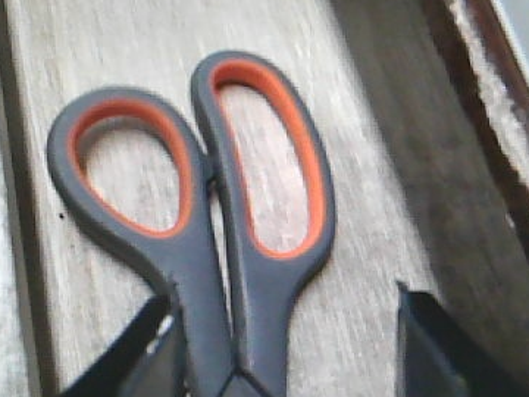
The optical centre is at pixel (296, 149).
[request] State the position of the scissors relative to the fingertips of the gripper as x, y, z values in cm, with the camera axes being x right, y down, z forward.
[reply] (-2.4, -0.4, 7.6)
